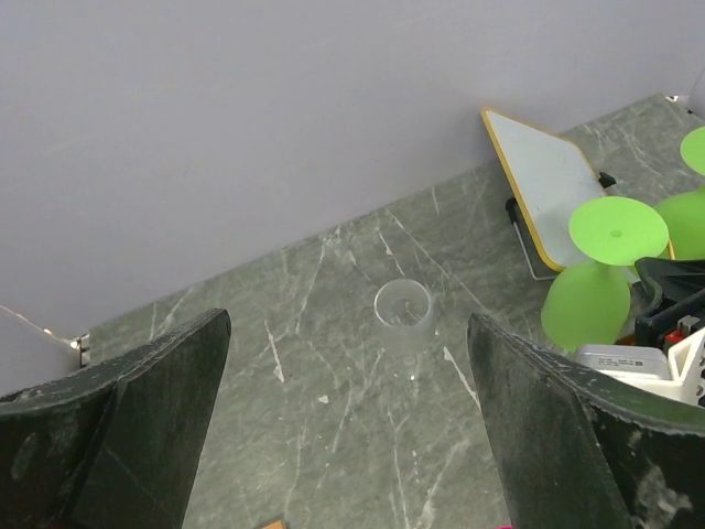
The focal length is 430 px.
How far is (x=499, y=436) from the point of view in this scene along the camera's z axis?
0.385 ft

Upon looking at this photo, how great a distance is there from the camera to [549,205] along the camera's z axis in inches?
21.98

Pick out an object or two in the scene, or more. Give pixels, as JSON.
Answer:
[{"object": "clear glass", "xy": [402, 310]}]

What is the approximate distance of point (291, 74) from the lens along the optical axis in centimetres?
50.7

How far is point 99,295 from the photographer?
66.0 centimetres

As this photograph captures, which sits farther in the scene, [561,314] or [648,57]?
[648,57]

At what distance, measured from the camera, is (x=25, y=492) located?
0.06 meters

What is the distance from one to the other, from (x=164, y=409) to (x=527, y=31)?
0.66 meters

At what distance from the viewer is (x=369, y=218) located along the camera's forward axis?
2.410ft

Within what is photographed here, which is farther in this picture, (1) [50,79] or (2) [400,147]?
(2) [400,147]

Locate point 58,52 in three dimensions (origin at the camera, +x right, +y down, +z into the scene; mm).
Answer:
(-278, -205, 406)

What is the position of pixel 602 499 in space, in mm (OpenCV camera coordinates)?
(41, 38, 70)

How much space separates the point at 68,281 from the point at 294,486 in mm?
430

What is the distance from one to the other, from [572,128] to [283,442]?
719mm

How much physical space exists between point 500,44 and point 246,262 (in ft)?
1.65

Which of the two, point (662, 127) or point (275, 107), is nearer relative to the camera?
point (275, 107)

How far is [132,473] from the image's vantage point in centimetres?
8.5

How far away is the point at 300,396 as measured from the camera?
58.7 cm
